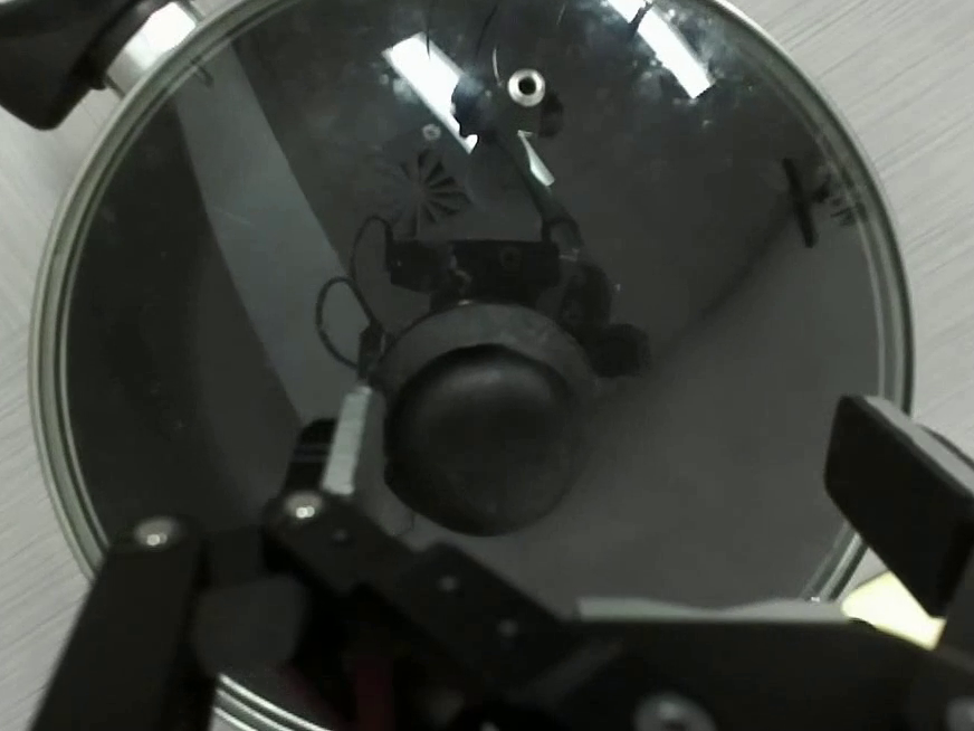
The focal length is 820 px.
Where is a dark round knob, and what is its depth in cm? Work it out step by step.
Location: (484, 464)
Edges: (482, 345), (482, 534)
Size in the image = 534 - 345 = 189 px
True size ≈ 4.6 cm
Distance = focal length · true size / size in the image = 820 · 4.6 / 189 = 20.0 cm
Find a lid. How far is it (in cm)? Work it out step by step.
Location: (478, 120)
Edges: (60, 221), (905, 306)
Size in the image = √((905 - 60)² + (306 - 221)²) = 849 px
True size ≈ 24.0 cm
Distance = focal length · true size / size in the image = 820 · 24.0 / 849 = 23.2 cm
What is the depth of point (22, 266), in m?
0.350
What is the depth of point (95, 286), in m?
0.249
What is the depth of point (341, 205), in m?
0.231
